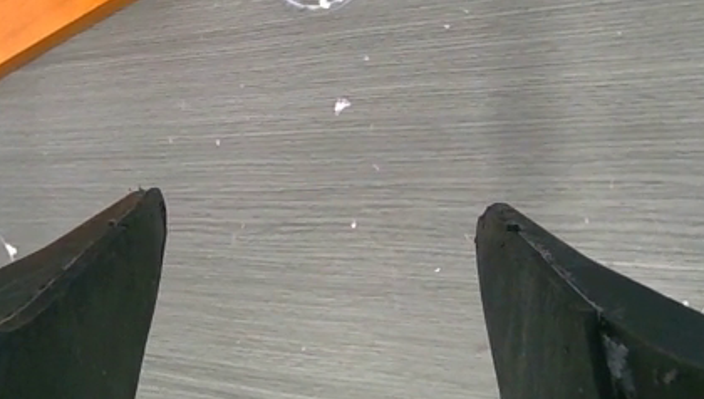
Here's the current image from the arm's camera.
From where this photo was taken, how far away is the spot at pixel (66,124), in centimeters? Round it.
47 cm
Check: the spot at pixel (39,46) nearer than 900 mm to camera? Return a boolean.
True
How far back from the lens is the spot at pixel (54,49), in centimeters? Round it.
46 cm
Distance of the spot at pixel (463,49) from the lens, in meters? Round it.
0.34 m
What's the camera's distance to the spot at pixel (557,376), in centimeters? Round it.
10 cm
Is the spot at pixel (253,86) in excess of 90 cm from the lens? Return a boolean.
False
